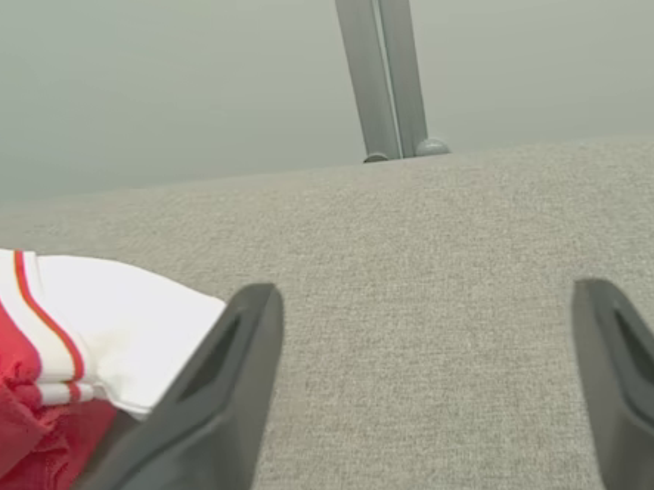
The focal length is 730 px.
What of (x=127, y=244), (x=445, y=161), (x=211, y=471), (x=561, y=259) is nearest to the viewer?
(x=211, y=471)

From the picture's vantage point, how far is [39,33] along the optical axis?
0.814 metres

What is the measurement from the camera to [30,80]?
84.3 centimetres

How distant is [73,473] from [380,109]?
0.600 meters

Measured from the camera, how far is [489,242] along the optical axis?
35.3 cm

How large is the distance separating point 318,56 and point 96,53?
0.798ft

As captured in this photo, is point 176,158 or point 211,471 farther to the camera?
point 176,158

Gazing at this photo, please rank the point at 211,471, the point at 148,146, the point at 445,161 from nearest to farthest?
the point at 211,471, the point at 445,161, the point at 148,146

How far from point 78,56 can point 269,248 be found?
1.753 feet

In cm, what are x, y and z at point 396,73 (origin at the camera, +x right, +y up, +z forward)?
(7.5, 18.6, 78.2)

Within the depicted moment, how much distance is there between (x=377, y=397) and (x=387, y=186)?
0.192 metres

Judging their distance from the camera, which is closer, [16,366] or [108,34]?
[16,366]

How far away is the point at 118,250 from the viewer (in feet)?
1.388

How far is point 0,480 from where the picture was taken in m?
0.246

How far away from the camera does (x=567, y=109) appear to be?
0.769 metres

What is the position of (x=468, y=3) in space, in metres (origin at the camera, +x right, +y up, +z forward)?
(0.145, 0.247, 0.732)

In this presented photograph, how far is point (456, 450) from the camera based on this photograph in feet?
0.805

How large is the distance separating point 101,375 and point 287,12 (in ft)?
1.902

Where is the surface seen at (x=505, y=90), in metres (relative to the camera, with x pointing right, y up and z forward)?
(0.193, 0.167, 0.771)

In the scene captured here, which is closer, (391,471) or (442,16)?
(391,471)

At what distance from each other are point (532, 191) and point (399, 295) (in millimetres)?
118

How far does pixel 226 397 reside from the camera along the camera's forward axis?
8.7 centimetres

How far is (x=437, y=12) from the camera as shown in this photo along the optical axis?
743mm
